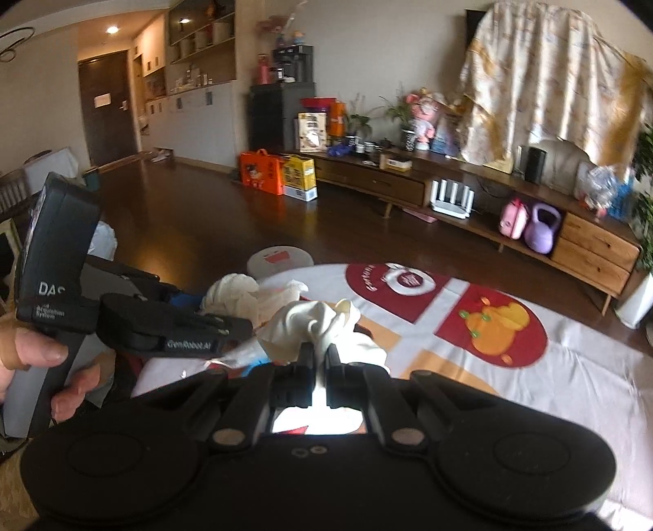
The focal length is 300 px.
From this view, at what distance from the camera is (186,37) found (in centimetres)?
253.0

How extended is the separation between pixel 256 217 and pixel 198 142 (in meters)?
1.847

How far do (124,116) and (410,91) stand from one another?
194.00 inches

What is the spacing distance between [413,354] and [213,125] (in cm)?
320.1

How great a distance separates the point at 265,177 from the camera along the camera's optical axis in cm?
240.7

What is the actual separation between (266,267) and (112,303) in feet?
3.645

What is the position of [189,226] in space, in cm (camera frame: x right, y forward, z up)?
(-94.5, 206.1, 37.8)

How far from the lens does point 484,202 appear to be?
1.761 meters

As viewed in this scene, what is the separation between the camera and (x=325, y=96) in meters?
2.218

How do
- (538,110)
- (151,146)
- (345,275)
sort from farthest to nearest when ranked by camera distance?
(151,146), (538,110), (345,275)

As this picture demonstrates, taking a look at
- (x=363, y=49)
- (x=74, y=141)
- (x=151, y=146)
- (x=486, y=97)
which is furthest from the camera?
(x=151, y=146)

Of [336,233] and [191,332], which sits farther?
[336,233]

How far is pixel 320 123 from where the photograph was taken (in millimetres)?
2125

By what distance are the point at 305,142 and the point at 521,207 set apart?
160.6cm

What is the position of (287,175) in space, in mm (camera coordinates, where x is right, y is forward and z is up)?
(-253, 2269, 806)

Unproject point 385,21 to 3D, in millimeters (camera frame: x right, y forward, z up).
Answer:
(468, 1555, 1836)

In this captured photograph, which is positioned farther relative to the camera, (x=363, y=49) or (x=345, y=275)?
(x=363, y=49)

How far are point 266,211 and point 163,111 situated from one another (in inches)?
115.14

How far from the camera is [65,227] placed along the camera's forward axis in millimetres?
105

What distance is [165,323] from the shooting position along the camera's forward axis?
0.160 meters

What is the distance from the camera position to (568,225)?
118.7cm

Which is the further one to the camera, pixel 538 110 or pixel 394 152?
pixel 394 152

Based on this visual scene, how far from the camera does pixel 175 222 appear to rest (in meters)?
2.127
